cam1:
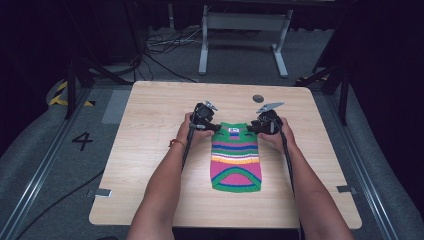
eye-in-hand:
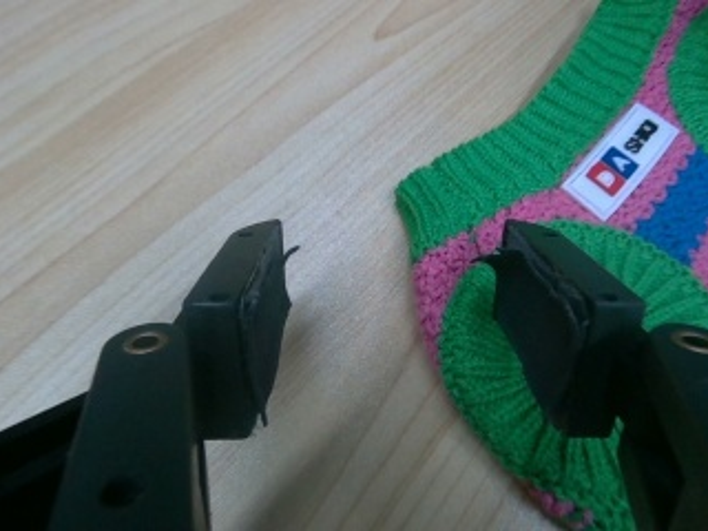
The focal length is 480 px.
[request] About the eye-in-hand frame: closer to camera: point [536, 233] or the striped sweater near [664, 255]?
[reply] point [536, 233]
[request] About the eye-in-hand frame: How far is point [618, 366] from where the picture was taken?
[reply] 7.2 centimetres
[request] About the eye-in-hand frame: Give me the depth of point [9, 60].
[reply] 14.4 centimetres
